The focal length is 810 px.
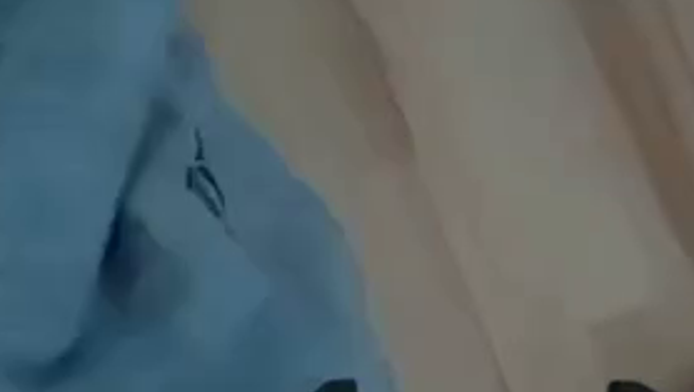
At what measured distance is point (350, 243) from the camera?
1.220ft

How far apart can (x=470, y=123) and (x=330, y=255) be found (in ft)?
0.333

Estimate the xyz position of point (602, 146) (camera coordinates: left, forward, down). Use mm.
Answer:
(-129, 404, -25)

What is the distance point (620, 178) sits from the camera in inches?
15.70

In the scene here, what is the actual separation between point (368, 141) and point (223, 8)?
96 millimetres

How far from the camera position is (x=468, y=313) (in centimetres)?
36.7

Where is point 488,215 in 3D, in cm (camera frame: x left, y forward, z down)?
(-6.8, 38.4, 1.0)

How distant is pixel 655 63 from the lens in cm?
42.4

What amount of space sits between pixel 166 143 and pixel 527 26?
19.7cm

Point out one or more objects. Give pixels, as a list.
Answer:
- cloth [33, 193]

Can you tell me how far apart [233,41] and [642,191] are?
21.3 centimetres

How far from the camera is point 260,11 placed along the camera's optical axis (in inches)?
16.09

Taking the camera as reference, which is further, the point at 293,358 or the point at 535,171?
the point at 535,171

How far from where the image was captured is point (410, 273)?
1.217 ft

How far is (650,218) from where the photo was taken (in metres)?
0.393

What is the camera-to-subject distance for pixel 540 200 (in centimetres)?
39.0
